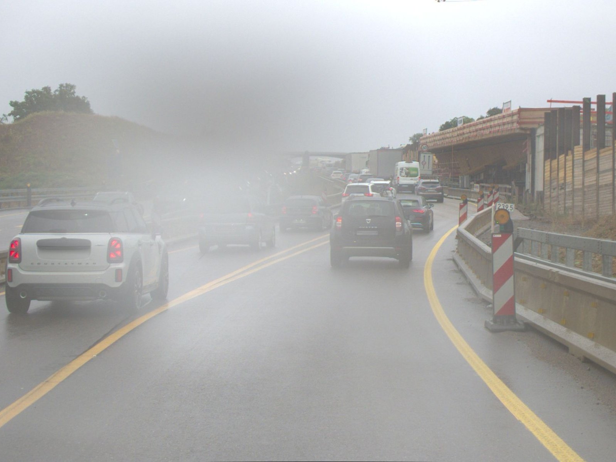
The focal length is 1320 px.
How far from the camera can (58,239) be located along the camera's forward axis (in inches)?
677

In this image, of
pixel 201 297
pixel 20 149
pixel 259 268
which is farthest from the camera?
pixel 259 268

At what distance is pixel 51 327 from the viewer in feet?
56.6

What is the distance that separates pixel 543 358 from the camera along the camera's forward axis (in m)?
13.6

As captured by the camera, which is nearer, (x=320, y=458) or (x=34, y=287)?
(x=320, y=458)

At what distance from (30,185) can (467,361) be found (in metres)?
6.05

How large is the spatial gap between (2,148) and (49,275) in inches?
68.5

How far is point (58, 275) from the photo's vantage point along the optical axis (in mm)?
17162

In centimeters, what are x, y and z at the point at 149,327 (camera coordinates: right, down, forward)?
(-203, 123, 1691)

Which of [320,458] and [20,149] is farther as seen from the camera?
[20,149]

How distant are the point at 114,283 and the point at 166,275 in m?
2.68

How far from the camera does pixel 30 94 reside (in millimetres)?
17121

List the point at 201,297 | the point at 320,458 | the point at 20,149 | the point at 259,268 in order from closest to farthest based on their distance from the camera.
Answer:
the point at 320,458, the point at 20,149, the point at 201,297, the point at 259,268

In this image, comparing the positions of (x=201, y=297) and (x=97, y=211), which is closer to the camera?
(x=97, y=211)

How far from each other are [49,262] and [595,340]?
7504 mm

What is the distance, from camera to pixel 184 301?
20.5 m

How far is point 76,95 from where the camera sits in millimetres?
17188

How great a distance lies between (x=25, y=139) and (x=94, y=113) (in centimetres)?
94

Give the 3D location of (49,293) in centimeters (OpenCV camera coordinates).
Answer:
(-340, 82, 1737)

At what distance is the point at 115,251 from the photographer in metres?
17.3

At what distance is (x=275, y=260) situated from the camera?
32634mm

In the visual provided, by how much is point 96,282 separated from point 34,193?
1.41 m

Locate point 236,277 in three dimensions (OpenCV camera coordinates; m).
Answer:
(-1.44, 0.92, 26.55)
